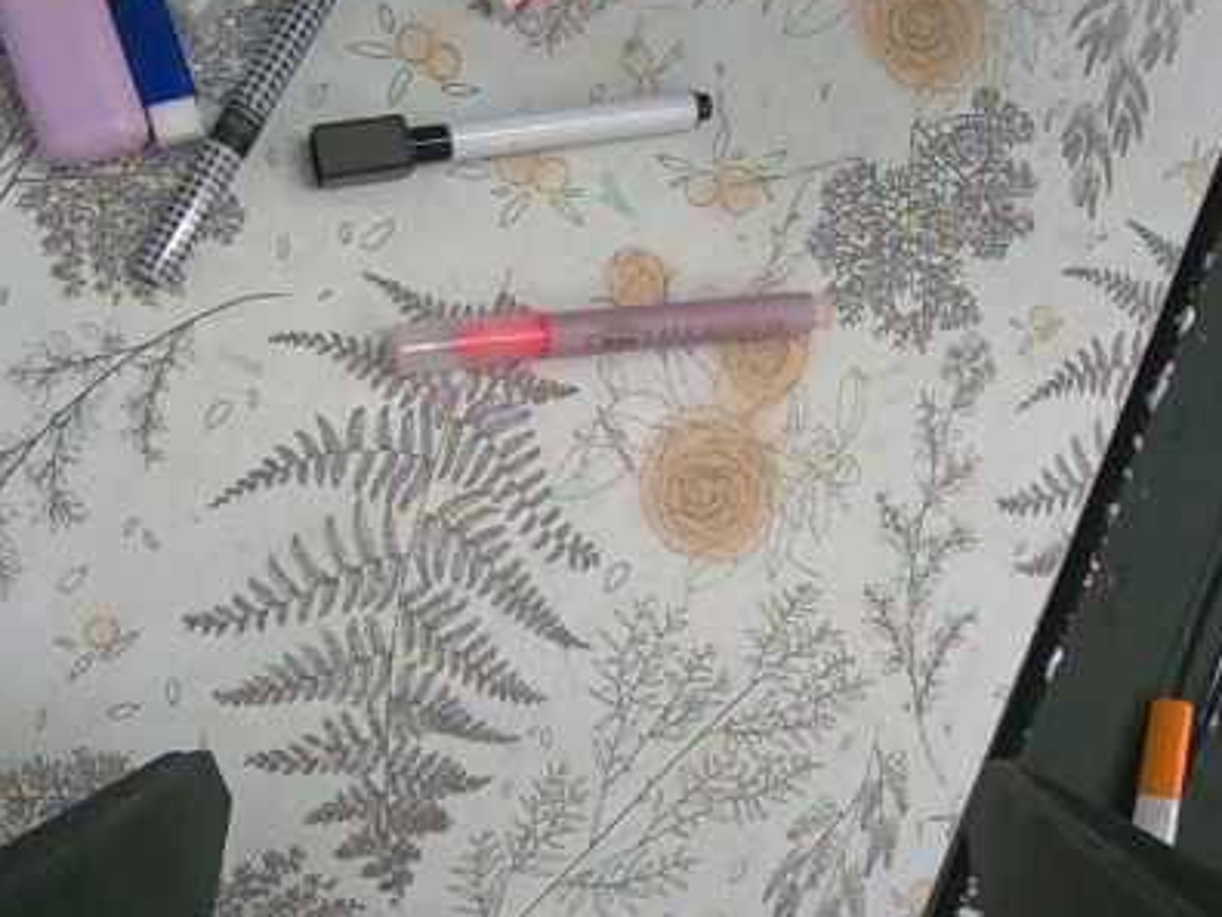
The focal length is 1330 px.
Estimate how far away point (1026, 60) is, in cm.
38.4
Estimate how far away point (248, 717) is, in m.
0.327
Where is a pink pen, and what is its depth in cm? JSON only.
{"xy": [603, 334], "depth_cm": 33.9}
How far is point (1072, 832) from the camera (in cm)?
11.9
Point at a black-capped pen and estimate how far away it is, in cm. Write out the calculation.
Position in the image: (510, 140)
Opposite edges: (311, 158), (712, 104)
Apparent size = √((712 − 311)² + (158 − 104)²) = 405 px
Actual size ≈ 10.6 cm
Distance from the camera = focal length × actual size ÷ apparent size = 1330 × 10.6 ÷ 405 = 34.8 cm
